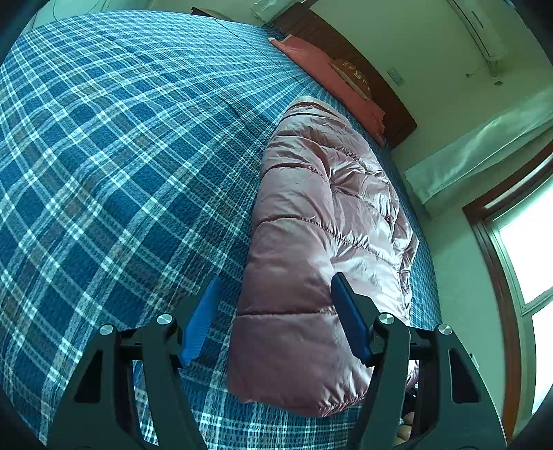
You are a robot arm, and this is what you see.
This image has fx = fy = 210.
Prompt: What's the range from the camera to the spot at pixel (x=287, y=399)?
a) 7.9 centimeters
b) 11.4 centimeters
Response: a

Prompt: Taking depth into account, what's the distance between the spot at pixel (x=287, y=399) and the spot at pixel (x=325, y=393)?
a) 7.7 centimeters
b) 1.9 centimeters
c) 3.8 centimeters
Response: b

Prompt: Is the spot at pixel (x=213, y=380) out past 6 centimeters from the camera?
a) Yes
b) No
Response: a

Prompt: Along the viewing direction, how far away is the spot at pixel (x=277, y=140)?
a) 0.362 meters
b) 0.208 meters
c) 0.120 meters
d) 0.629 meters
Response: b

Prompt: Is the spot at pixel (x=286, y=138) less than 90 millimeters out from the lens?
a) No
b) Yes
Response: a

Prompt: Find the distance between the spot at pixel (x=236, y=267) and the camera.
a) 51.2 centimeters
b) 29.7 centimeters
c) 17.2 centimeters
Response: c

